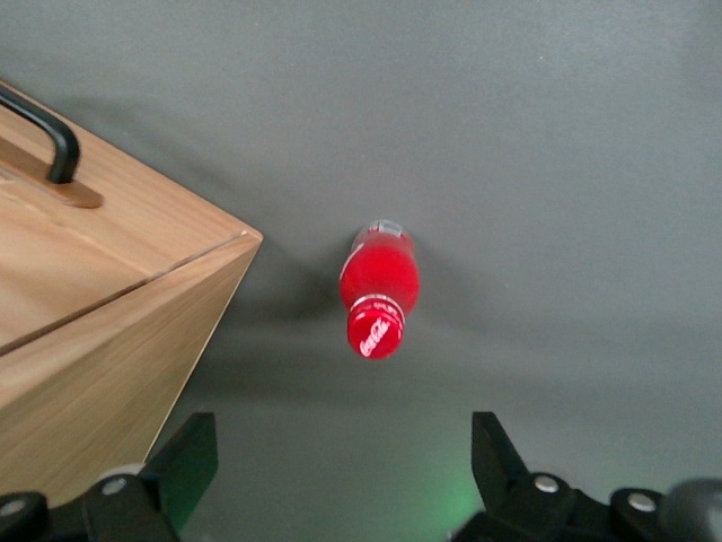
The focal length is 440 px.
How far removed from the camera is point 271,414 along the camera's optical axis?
0.433 metres

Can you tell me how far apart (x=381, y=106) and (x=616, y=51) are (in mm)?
186

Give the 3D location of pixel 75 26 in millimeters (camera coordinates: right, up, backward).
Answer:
(-230, 193, -340)

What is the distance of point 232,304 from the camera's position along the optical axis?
40.2 centimetres

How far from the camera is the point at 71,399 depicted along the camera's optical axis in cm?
15.8

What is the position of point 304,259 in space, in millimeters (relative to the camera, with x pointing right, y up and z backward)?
(-55, 11, -388)

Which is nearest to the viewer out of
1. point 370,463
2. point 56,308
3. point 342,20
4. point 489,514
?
point 489,514

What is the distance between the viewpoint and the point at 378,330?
202 mm

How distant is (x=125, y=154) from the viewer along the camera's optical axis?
357mm

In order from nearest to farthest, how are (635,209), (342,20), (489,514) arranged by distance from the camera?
1. (489,514)
2. (342,20)
3. (635,209)

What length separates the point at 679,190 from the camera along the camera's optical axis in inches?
14.25

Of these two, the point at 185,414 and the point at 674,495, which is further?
the point at 185,414

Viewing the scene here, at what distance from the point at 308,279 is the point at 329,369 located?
9.2cm

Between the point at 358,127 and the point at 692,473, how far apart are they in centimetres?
47.7

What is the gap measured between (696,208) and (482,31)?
235 millimetres

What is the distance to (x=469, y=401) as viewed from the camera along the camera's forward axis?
1.387ft

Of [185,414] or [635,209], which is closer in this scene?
[635,209]

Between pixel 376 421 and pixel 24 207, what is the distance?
0.337m

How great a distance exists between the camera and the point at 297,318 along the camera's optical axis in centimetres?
40.4

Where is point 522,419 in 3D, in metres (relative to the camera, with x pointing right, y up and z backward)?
(0.154, -0.146, -0.427)

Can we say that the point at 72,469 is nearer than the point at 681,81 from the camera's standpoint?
Yes

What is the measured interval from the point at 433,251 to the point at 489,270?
0.173ft

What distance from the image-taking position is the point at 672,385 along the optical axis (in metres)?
0.413
